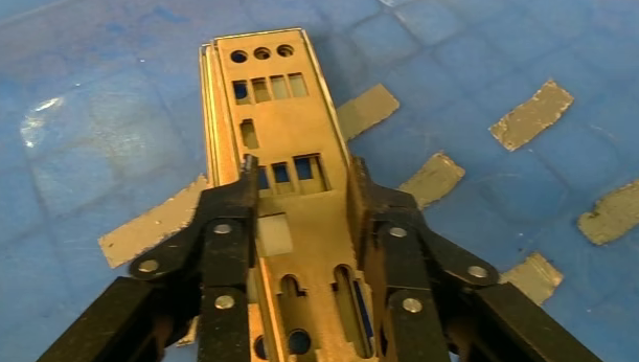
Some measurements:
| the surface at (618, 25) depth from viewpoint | 0.237 metres |
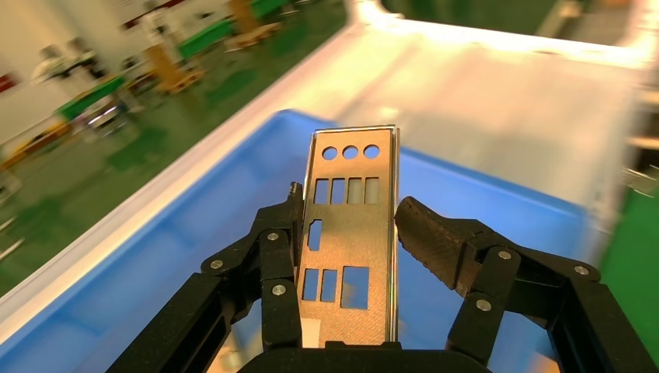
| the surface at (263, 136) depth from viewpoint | 0.442 metres |
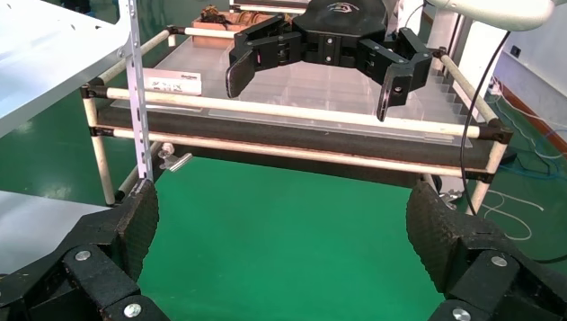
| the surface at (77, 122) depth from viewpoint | 2.544 metres |
